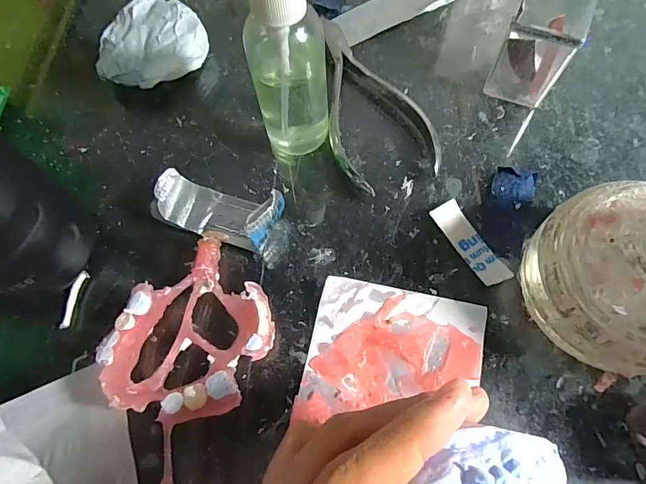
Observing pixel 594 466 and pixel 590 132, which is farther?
pixel 590 132

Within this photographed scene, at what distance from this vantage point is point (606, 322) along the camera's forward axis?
0.502 feet

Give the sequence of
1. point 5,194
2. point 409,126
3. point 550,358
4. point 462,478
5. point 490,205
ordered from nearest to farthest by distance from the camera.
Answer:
point 462,478 < point 5,194 < point 550,358 < point 490,205 < point 409,126

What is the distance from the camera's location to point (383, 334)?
192 millimetres

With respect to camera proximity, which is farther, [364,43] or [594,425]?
[364,43]

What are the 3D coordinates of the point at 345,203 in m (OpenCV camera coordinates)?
(0.012, -0.020, 0.225)

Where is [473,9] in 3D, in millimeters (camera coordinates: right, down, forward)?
(96, -148, 269)

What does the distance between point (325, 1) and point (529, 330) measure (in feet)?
0.756

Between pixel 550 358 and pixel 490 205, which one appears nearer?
pixel 550 358

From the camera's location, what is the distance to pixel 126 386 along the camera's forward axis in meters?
0.176

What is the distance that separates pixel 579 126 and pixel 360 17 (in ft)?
0.478

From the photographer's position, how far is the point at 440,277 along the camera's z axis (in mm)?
204

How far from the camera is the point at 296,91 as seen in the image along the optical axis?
0.649 ft

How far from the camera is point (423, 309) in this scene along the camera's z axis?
0.196 meters

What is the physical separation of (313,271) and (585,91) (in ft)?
0.619

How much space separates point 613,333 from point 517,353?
44 millimetres

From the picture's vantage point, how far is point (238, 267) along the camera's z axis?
21.0 cm

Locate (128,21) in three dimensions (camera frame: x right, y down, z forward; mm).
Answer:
(-116, -132, 254)

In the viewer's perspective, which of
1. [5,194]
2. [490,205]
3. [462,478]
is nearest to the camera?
[462,478]

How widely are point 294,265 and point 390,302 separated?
0.167 ft

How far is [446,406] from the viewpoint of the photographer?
0.108 m

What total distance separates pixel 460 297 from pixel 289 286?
8.3 cm

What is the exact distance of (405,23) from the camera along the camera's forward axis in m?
0.268
